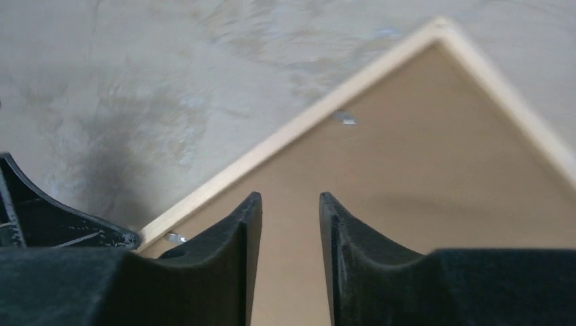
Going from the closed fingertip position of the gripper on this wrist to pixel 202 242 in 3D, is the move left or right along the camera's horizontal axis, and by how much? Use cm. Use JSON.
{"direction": "left", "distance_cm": 2.5}

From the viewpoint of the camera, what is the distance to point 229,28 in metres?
0.308

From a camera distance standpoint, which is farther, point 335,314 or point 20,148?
point 20,148

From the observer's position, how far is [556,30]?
0.244 meters

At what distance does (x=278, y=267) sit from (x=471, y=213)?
17.1cm

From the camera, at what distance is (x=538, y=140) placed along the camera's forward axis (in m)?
0.237

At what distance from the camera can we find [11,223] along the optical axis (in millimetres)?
208

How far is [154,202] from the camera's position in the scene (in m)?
0.303

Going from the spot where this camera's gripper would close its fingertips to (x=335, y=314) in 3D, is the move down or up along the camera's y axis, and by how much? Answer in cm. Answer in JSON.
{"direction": "down", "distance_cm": 3.4}

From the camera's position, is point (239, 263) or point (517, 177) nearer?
point (239, 263)

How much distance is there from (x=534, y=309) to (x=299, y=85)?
27.2 centimetres

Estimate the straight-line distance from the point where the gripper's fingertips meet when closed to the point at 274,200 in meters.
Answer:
0.128

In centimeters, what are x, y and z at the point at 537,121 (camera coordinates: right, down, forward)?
(20.0, -3.8, 23.9)

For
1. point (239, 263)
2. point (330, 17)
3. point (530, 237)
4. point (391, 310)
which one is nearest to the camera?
point (391, 310)

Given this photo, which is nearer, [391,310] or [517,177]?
[391,310]

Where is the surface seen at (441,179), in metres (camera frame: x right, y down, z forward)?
(0.126, 0.010, 0.249)

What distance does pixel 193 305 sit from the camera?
5.7 centimetres

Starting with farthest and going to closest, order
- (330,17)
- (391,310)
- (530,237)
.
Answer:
(330,17) > (530,237) > (391,310)

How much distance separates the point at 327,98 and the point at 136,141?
0.209 meters

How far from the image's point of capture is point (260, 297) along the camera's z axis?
10.58 inches

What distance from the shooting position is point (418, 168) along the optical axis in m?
0.253

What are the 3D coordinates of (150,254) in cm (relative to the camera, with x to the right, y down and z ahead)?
(-14.3, 8.6, 29.3)

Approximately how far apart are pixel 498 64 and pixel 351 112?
0.425 feet

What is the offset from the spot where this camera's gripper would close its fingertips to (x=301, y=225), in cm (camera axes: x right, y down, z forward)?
(0.9, 3.7, 11.9)

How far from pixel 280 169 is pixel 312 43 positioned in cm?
12.6

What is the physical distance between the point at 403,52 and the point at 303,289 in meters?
0.232

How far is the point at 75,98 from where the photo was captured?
340 mm
